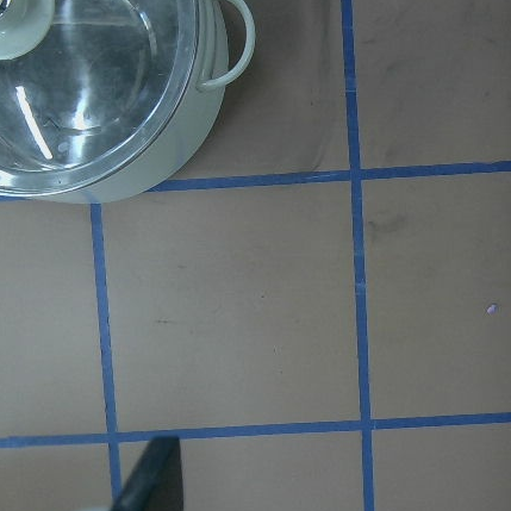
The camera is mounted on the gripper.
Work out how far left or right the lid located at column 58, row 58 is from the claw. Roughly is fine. With respect to the gripper tips, the lateral displacement of the lid located at column 58, row 58 is 21cm left.
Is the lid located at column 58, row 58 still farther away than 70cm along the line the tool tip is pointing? No
